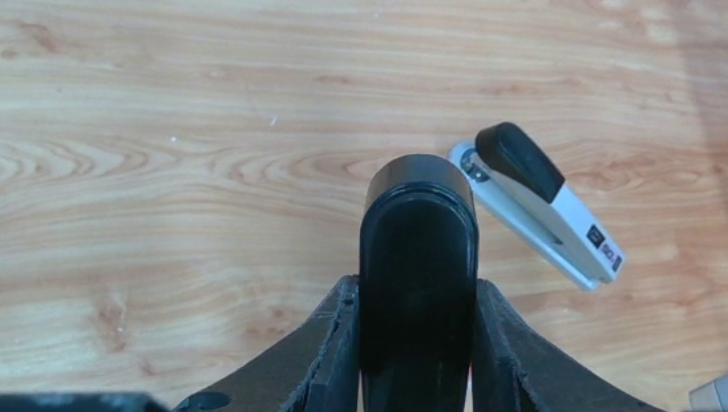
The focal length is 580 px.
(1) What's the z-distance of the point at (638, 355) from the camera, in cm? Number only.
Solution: 42.7
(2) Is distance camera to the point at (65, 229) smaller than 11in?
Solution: nope
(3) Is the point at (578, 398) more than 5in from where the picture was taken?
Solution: nope
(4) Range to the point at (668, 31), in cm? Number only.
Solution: 55.5
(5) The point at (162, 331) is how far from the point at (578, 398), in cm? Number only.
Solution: 30.4
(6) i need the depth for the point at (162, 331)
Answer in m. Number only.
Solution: 0.338
